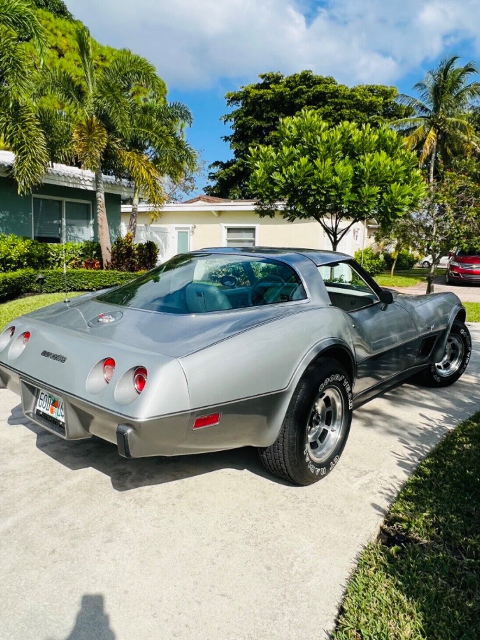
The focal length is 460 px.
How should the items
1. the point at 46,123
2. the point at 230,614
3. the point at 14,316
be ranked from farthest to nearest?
the point at 46,123
the point at 14,316
the point at 230,614

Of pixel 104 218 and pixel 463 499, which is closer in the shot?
pixel 463 499

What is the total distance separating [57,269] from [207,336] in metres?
10.4

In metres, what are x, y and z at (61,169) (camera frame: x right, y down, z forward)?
(-5.28, -4.45, 13.53)

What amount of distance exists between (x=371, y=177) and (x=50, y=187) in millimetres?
8734

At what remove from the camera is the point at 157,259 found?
1754 centimetres

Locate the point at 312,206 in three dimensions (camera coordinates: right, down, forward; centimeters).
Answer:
(152, -240, 976)

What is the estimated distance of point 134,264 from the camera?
47.2ft

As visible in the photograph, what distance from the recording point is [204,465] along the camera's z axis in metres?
3.20

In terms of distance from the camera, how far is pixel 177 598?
205cm

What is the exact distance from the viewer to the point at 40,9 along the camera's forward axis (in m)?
24.5

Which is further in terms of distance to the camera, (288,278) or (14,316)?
(14,316)

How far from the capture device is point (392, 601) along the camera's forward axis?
2058 mm

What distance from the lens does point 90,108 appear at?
1299cm

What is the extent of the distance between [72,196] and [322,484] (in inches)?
504

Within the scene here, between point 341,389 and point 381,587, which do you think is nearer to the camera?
point 381,587

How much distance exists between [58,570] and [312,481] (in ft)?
5.00

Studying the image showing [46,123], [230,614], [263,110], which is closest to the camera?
[230,614]

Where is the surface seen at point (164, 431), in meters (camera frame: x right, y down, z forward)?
(-0.36, 0.53, 2.21)

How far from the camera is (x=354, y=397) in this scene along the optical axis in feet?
11.6

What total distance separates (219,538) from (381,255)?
2593 cm

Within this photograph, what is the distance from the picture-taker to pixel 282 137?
1006cm

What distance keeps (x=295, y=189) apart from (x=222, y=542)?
826cm
